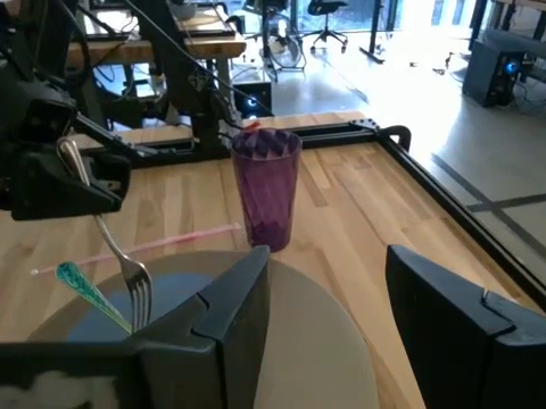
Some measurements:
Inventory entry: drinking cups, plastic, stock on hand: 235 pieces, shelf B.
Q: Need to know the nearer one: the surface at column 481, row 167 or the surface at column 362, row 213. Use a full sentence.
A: The surface at column 362, row 213 is closer to the camera.
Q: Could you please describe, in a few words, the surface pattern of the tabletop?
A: Light wood grain in joined strips
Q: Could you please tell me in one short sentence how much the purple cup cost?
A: I'm sorry, but the photo doesn't show how much the cup cost.
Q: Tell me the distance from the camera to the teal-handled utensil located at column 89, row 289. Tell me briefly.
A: 37.6 centimetres or so.
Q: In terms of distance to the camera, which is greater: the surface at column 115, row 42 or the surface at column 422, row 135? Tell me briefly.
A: The surface at column 422, row 135 lies farther out.
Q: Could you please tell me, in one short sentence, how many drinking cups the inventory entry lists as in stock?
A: The entry lists 235 pieces in stock.
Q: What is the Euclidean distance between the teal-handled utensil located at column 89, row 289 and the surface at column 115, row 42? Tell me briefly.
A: ~147.7 centimetres
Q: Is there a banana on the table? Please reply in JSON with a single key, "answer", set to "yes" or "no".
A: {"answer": "no"}
